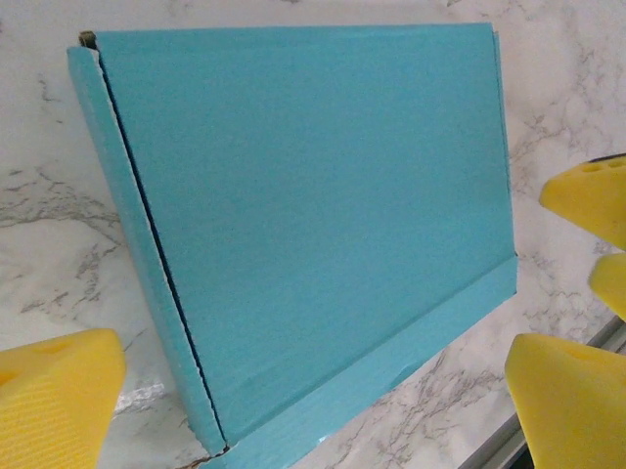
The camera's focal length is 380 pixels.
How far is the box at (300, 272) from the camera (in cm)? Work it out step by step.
Actual size ≈ 15.4 cm
Endpoints: (281, 27), (315, 446)
Apparent size = √((315 - 281)² + (446 - 27)²) = 420 px
Distance = focal length × actual size / apparent size = 380 × 15.4 / 420 = 13.9 cm
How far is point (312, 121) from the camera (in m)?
0.14
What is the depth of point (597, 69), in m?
0.36
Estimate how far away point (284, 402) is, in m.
0.14
